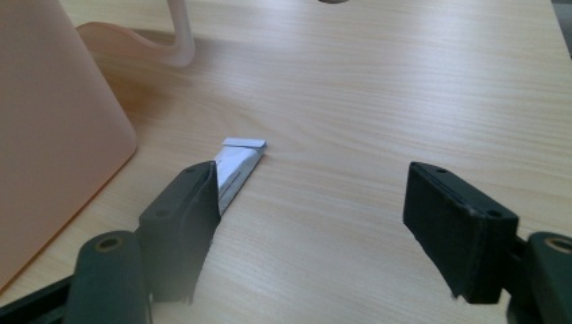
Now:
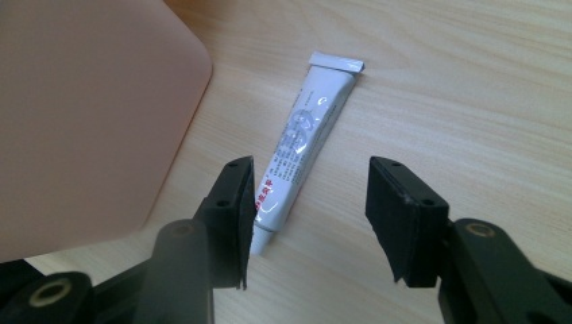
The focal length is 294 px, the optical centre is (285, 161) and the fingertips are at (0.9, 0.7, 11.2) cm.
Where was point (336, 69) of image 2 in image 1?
[243, 146]
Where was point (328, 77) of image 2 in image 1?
[236, 152]
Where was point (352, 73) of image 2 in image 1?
[256, 149]
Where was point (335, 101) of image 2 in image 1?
[239, 168]
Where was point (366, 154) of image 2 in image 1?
[267, 216]
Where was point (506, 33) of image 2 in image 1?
[371, 131]
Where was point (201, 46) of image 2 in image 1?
[130, 126]
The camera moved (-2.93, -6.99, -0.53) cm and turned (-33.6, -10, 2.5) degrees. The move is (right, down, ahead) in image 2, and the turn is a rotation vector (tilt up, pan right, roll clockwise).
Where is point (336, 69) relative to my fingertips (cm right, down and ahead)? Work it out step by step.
Same point in image 1: (243, 146)
Lens distortion: small
With the camera's turn undone = (243, 146) rotated by (33.6, 10, -2.5) degrees = (287, -54)
Shift in y = -54 - 69 = -123 px
Pixels from centre = -54 - 161 = -215 px
Depth = (focal length · move down - pixels from centre · move ahead) / shift = (294 · (-6.99) - (-215) · (-0.53)) / (-123) = (-2055.06 - 113.95) / (-123) = -2169.01 / (-123) = 17.6 cm
Right of the camera = (x - centre x) · depth / focal length = (336 - 285) · 17.6 / 294 = 3.1 cm
Down from the camera = (y - centre y) · depth / focal length = (69 - 161) · 17.6 / 294 = -5.5 cm
Offset = (right, down, depth) - fingertips = (3.1, -5.5, 17.6) - (0.9, 0.7, 11.2) = (2.2, -6.2, 6.4) cm
Between the fingers? no
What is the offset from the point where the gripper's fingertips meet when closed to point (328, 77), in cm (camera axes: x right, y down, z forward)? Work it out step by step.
Same point in image 1: (236, 152)
Lens distortion: small
With the camera's turn undone = (236, 152) rotated by (33.6, 10, -2.5) degrees = (280, -44)
Shift in y = -44 - 77 = -121 px
Pixels from centre = -44 - 161 = -205 px
Depth = (focal length · move down - pixels from centre · move ahead) / shift = (294 · (-6.99) - (-205) · (-0.53)) / (-121) = (-2055.06 - 108.65) / (-121) = -2163.71 / (-121) = 17.9 cm
Right of the camera = (x - centre x) · depth / focal length = (328 - 285) · 17.9 / 294 = 2.6 cm
Down from the camera = (y - centre y) · depth / focal length = (77 - 161) · 17.9 / 294 = -5.1 cm
Offset = (right, down, depth) - fingertips = (2.6, -5.1, 17.9) - (0.9, 0.7, 11.2) = (1.7, -5.8, 6.7) cm
Between the fingers? no
